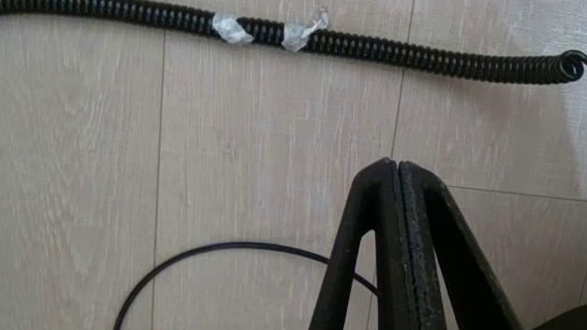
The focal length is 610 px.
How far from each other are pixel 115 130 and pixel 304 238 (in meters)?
0.185

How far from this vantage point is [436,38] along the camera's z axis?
1.635ft

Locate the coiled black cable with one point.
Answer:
(258, 35)

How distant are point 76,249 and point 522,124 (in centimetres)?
40.8

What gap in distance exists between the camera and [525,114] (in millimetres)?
504

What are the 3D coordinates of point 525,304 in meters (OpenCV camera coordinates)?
(0.214, 0.129, 0.542)

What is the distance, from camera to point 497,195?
0.520m

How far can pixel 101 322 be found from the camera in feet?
1.902

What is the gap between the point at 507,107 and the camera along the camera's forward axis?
1.653 ft

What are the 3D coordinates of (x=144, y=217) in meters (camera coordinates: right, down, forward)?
(-0.132, 0.048, 0.553)

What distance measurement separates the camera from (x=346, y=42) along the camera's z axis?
49.6 centimetres

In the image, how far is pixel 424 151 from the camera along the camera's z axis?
1.698 feet

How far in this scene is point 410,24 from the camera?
497 millimetres

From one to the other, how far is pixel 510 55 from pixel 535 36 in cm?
2.5

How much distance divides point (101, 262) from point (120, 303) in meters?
0.043
